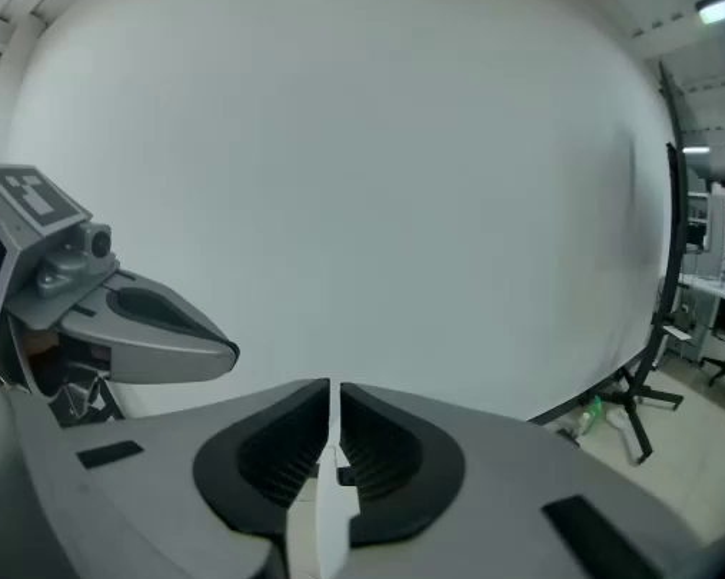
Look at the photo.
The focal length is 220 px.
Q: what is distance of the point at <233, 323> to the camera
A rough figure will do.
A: 57 centimetres
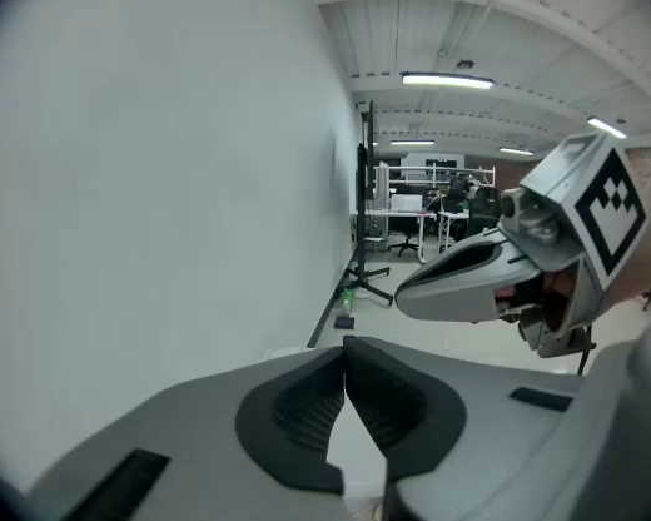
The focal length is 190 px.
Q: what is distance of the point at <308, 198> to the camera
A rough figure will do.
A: 107 centimetres
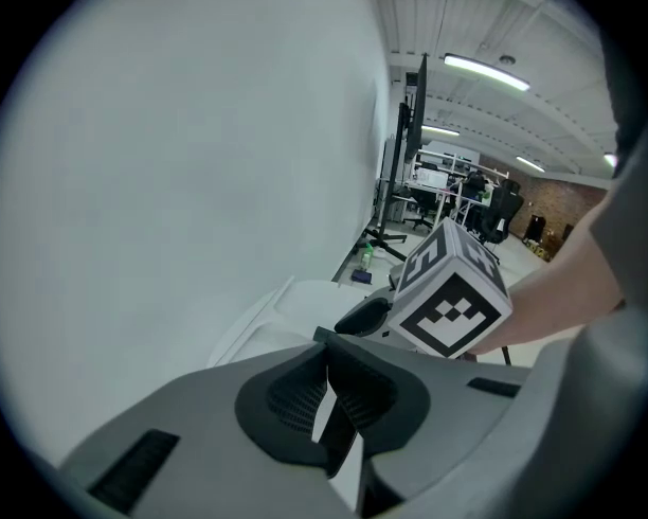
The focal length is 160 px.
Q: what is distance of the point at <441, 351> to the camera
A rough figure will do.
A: 10 centimetres
